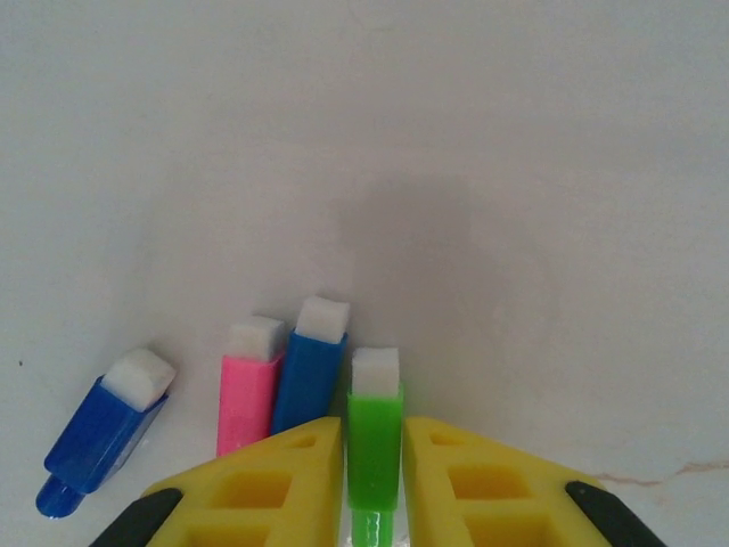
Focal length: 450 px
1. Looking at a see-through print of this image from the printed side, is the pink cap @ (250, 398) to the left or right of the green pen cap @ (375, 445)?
Left.
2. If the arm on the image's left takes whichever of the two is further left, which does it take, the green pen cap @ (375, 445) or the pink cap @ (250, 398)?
The pink cap.
